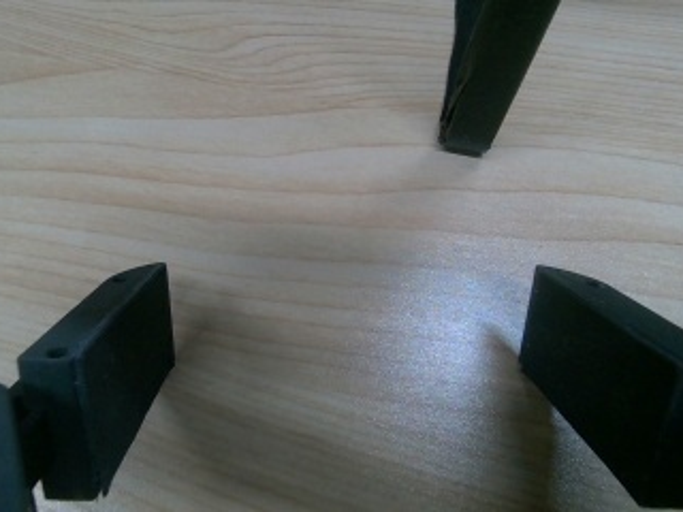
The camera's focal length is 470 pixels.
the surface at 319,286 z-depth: 16.1 cm.
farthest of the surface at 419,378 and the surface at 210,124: The surface at 210,124.
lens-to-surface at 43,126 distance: 19.5 cm.
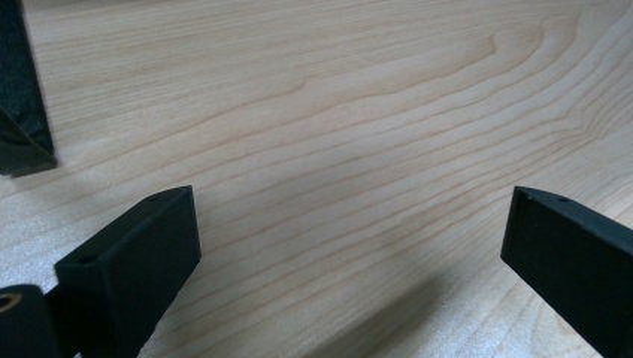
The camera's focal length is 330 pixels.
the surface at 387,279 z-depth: 13.9 cm.
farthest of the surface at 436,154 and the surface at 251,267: The surface at 436,154.
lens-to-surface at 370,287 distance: 13.6 cm.
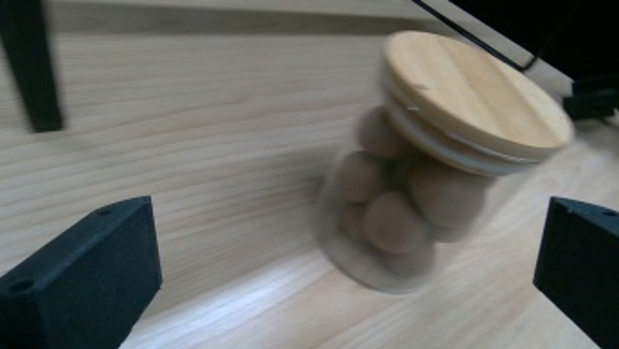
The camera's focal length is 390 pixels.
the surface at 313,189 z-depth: 25.3 cm.
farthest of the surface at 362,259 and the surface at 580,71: The surface at 580,71.
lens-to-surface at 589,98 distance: 44.7 cm.
